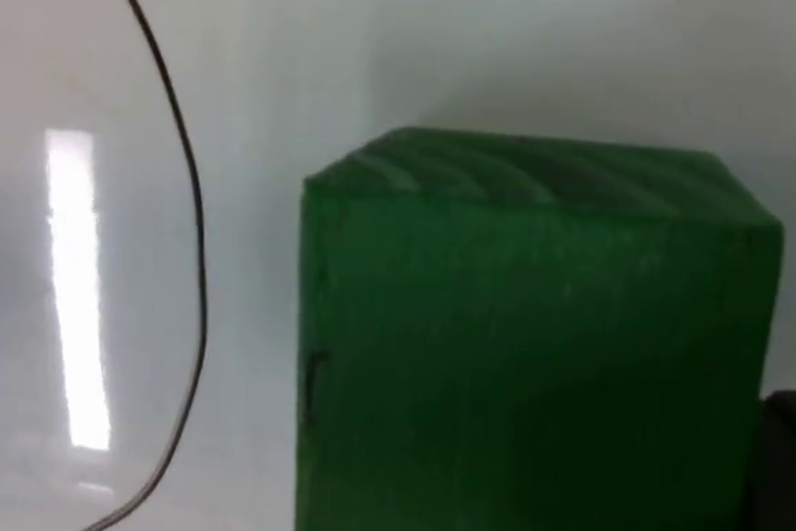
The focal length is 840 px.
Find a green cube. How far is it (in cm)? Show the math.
Position in the image: (536, 314)
Endpoints: (301, 330), (766, 338)
Size in pixels = √((766 - 301)² + (338 - 330)²) = 465 px
Real size ≈ 5.0 cm
Distance = focal length · real size / size in pixels = 840 · 5.0 / 465 = 9.0 cm
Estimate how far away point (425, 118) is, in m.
0.136
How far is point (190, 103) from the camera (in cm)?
14.3
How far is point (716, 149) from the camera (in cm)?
12.9
